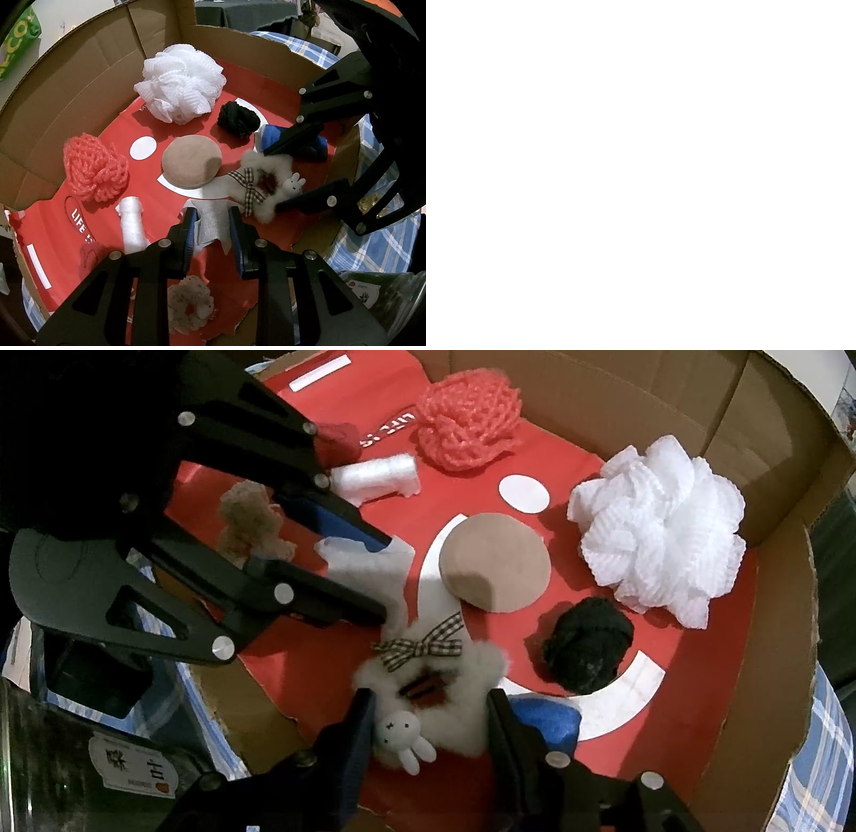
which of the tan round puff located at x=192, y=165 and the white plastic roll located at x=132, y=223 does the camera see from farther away the tan round puff
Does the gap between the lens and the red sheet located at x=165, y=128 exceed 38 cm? no
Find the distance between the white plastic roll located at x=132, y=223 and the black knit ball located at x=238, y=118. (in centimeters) 12.5 cm
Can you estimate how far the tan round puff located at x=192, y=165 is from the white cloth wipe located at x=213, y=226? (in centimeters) 5.9 cm
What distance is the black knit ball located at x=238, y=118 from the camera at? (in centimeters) 14.3 cm
